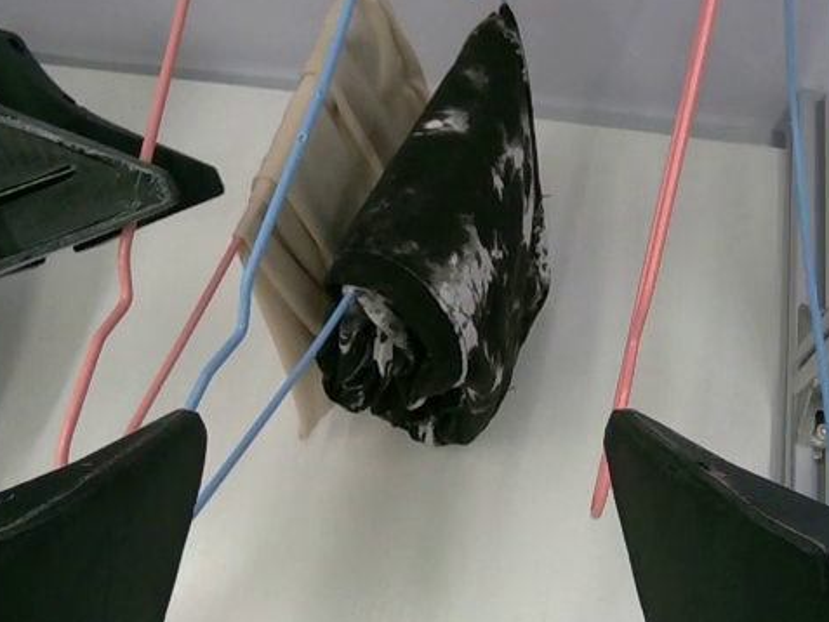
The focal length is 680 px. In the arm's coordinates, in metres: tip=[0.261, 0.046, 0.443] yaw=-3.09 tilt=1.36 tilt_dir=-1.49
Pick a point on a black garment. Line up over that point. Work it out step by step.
Black garment: at (442, 261)
Where the gripper would land: (488, 612)
Error right in the image ≈ -0.003 m
Error up in the image ≈ 0.131 m
Image right, in the arm's axes = (cos(yaw), sin(yaw)) = (cos(-3.09), sin(-3.09)) = (-0.999, -0.052)
Image up, in the arm's axes = (-sin(yaw), cos(yaw)) = (0.052, -0.999)
Move = error right × image right + error up × image up = -0.003 × (-0.999, -0.052) + 0.131 × (0.052, -0.999) = (0.010, -0.131) m
Goal = tip + move = (0.261, 0.046) + (0.010, -0.131) = (0.271, -0.085) m
Length of the move = √(0.010² + (-0.131)²) = 0.131 m
Lined up before moving (within 0.02 m)? 0.131 ≥ 0.02, so no
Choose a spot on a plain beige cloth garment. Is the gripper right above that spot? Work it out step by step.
Plain beige cloth garment: at (376, 101)
Where the gripper would land: (488, 612)
Error right in the image ≈ -0.052 m
Error up in the image ≈ 0.306 m
Image right, in the arm's axes = (cos(yaw), sin(yaw)) = (cos(-3.09), sin(-3.09)) = (-0.999, -0.052)
Image up, in the arm's axes = (-sin(yaw), cos(yaw)) = (0.052, -0.999)
Move = error right × image right + error up × image up = -0.052 × (-0.999, -0.052) + 0.306 × (0.052, -0.999) = (0.068, -0.303) m
Goal = tip + move = (0.261, 0.046) + (0.068, -0.303) = (0.329, -0.257) m
Length of the move = √(0.068² + (-0.303)²) = 0.311 m
Lined up (within 0.02 m)? 0.311 ≥ 0.02, so no
